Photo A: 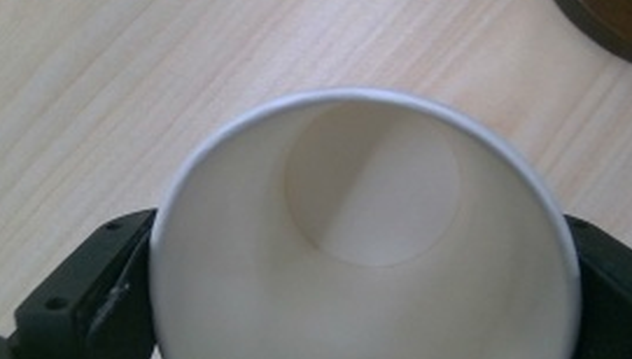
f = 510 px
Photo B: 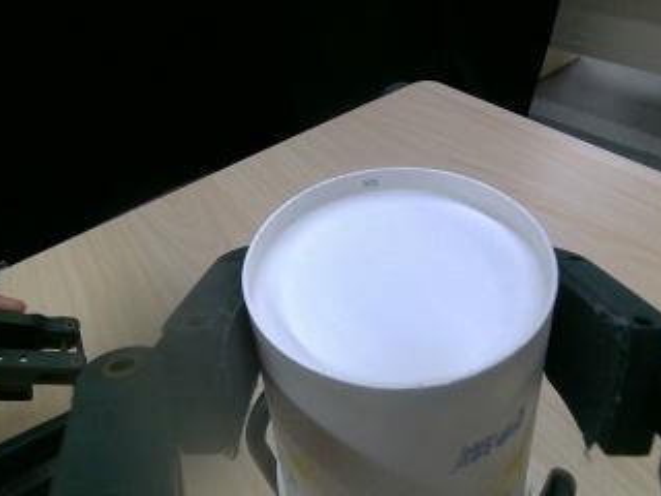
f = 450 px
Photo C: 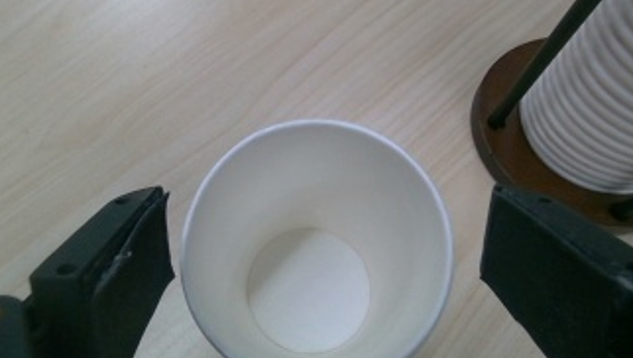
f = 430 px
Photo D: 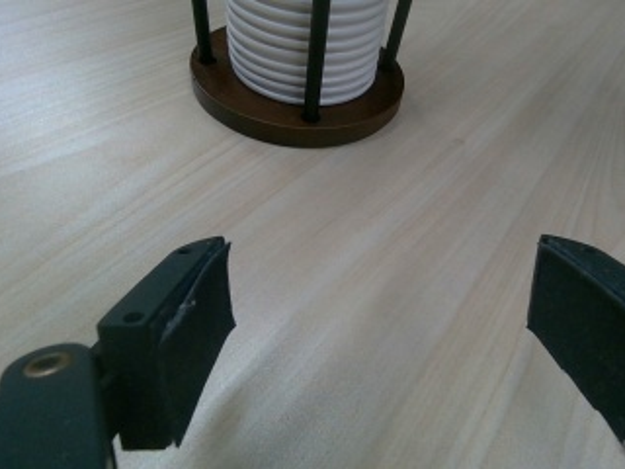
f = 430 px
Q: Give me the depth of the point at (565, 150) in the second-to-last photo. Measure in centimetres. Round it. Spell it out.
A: Nineteen centimetres
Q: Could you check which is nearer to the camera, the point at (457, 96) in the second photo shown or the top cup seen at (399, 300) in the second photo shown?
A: The top cup seen at (399, 300) in the second photo shown
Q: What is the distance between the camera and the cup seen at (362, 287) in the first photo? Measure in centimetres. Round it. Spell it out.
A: Twelve centimetres
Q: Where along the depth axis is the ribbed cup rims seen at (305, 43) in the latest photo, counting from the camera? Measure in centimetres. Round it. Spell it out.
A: Seventeen centimetres
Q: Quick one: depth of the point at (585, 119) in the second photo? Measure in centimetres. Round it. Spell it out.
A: One hundred sixty-one centimetres
